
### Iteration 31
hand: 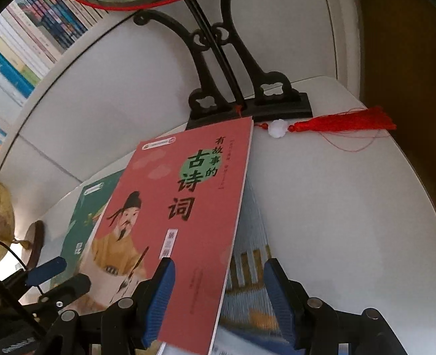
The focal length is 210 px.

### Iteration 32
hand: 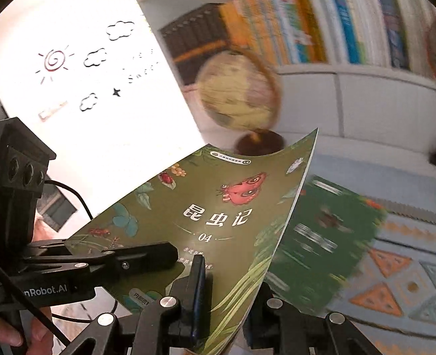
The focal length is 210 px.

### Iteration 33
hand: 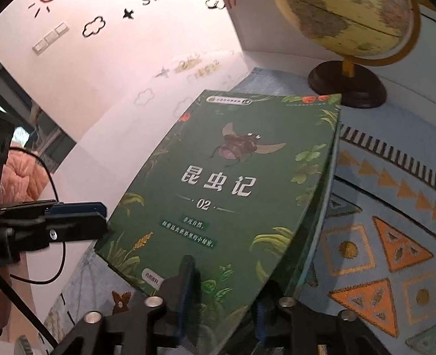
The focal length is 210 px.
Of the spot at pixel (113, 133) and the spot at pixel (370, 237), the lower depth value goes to the spot at pixel (370, 237).
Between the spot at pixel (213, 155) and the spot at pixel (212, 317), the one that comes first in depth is the spot at pixel (212, 317).
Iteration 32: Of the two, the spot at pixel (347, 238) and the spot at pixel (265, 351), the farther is the spot at pixel (347, 238).
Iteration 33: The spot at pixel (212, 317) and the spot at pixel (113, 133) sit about 439 mm from each other.
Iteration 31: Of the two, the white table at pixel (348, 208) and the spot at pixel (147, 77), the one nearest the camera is the white table at pixel (348, 208).
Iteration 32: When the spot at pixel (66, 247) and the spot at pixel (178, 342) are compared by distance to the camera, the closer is the spot at pixel (178, 342).
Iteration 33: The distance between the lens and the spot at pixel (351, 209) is 160 mm.
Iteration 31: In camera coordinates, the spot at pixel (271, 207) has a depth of 161 mm.
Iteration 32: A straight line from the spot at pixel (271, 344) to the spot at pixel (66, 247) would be 159 mm long.
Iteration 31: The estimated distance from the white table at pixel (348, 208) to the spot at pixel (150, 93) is 248 mm.
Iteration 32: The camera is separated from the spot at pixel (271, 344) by 57 mm.
